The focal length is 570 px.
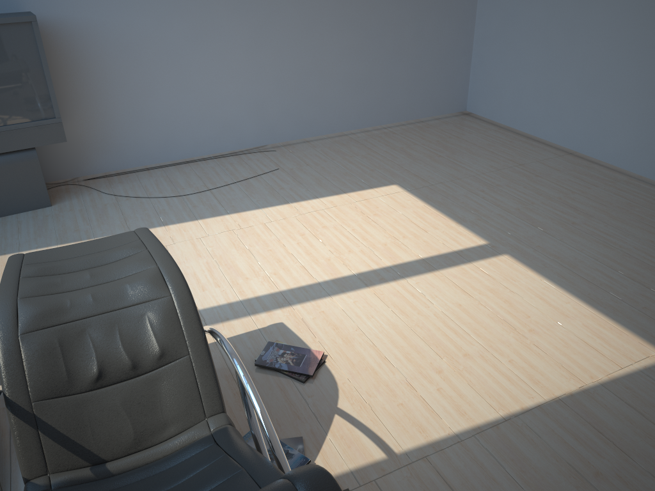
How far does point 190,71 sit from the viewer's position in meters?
5.16

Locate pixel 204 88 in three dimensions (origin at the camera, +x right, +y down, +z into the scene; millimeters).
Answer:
(-1147, -1463, 5285)

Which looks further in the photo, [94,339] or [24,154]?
[24,154]

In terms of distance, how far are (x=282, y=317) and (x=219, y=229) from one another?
1243mm

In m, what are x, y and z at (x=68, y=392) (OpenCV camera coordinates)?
(-0.92, 0.52, 2.02)

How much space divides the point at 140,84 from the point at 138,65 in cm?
16

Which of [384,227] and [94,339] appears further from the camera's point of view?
[384,227]

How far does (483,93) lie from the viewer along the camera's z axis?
21.2 ft

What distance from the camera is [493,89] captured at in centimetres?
630

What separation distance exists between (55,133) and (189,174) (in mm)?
1174

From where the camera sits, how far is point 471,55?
648 centimetres

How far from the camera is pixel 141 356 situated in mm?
2130

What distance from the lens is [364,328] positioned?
3.15 metres

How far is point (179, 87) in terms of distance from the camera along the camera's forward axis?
5179 millimetres

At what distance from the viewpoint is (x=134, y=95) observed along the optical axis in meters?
5.04

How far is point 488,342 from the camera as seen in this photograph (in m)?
3.02

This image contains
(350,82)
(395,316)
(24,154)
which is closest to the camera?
(395,316)

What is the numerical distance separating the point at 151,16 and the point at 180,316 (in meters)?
3.55

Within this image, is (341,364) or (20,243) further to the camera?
(20,243)

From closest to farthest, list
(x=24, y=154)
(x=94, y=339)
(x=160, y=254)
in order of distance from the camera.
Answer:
(x=94, y=339) < (x=160, y=254) < (x=24, y=154)

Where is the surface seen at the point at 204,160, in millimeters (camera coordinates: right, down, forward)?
(-1206, -836, 5555)

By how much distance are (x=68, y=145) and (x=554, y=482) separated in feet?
14.9

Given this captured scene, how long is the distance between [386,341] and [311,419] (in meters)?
0.68
